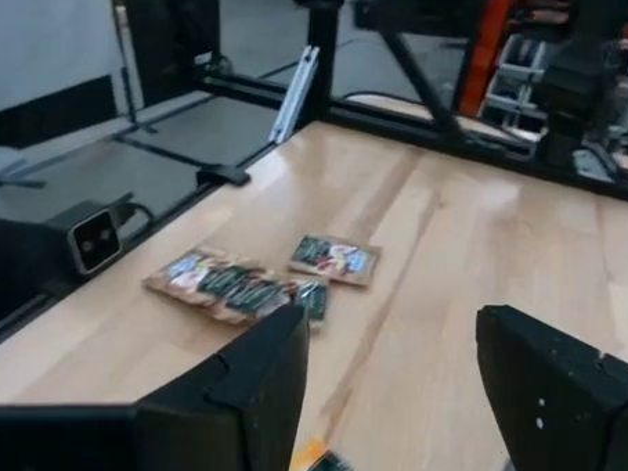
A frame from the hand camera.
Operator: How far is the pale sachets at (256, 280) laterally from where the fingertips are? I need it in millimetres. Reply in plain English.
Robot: Probably 86 mm to the left.
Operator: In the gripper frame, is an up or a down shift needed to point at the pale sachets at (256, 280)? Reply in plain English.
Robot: Go down.
